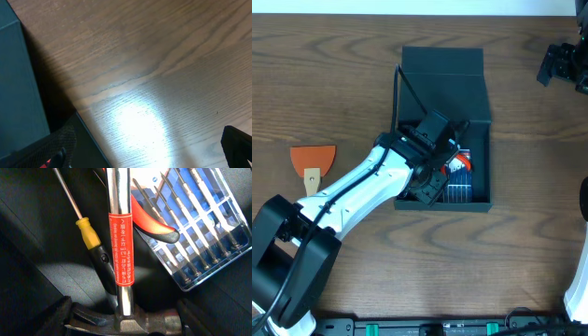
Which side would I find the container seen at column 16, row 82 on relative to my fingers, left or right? Left
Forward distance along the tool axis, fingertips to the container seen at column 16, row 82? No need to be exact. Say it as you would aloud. One hundred twenty millimetres
